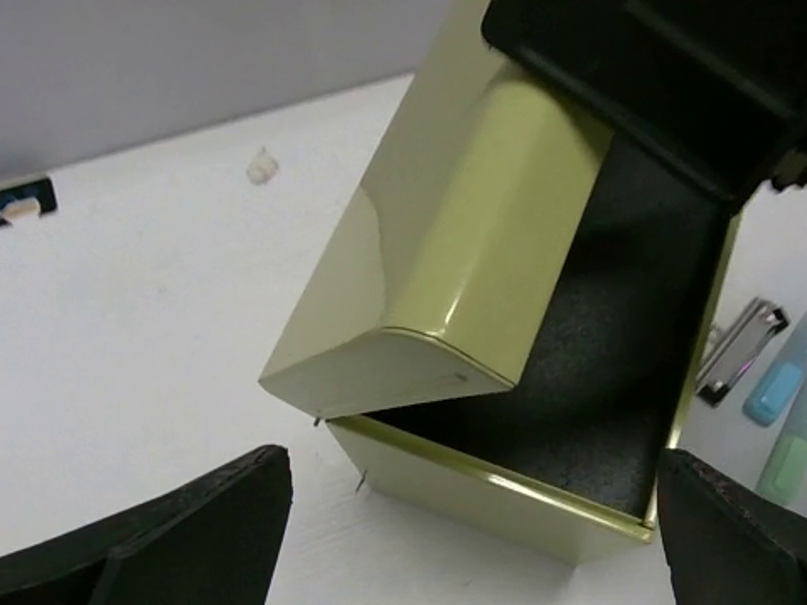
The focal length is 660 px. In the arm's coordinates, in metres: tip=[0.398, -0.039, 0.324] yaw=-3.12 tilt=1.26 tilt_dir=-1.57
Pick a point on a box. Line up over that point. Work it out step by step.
Box: pixel (494, 339)
Where the gripper would land: (452, 586)
Gap right in the picture ≈ 0.005 m
Gap up in the picture ≈ 0.028 m
Picture right, in the arm's axes = (cos(yaw), sin(yaw)) = (cos(-3.12), sin(-3.12)) = (-1.000, -0.022)
Picture up, in the arm's axes = (-sin(yaw), cos(yaw)) = (0.022, -1.000)
Move = gap right * picture right + gap up * picture up = 0.005 * (-1.000, -0.022) + 0.028 * (0.022, -1.000) = (-0.004, -0.028) m
Target = tip + move = (0.398, -0.039) + (-0.004, -0.028) = (0.394, -0.067) m
Distance to move = sqrt((-0.004)^2 + (-0.028)^2) = 0.028 m
Lined up before moving (within 0.02 m)? 0.028 >= 0.02, so no
